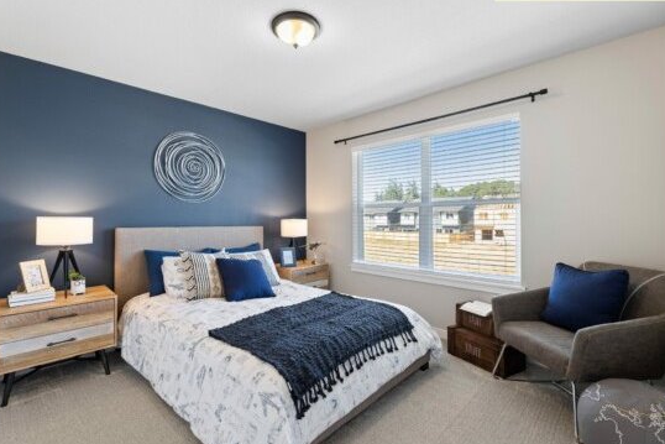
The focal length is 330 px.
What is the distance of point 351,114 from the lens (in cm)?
394

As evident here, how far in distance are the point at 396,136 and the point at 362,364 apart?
2525 mm

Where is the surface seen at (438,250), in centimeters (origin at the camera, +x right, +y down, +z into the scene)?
(109, 30, 344)

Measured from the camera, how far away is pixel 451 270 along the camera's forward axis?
3337 mm

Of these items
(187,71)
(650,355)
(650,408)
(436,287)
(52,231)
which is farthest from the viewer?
(436,287)

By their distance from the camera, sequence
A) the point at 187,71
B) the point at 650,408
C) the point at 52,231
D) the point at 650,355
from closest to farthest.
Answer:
the point at 650,408 < the point at 650,355 < the point at 52,231 < the point at 187,71

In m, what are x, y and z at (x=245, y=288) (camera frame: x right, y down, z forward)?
(-0.74, 0.57, 2.72)

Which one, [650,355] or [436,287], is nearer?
[650,355]

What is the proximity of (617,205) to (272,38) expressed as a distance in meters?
2.73

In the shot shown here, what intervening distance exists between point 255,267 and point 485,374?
6.72ft

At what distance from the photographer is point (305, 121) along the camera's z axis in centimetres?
422

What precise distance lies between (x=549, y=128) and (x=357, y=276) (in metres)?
2.44

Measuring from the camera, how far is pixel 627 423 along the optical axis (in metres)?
1.51

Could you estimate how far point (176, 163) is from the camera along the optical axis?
10.9 feet

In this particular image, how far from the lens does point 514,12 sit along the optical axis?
6.82 ft

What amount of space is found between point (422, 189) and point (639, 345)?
2.10 metres

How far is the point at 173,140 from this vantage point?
10.8 feet

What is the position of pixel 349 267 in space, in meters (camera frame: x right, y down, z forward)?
(0.20, 0.58, 4.15)

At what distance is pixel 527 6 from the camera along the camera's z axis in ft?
6.62

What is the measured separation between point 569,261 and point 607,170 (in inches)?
28.3

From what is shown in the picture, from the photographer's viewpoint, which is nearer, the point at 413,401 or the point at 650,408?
the point at 650,408

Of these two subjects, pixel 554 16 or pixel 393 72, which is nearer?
pixel 554 16

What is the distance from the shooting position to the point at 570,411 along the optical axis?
2.10 m
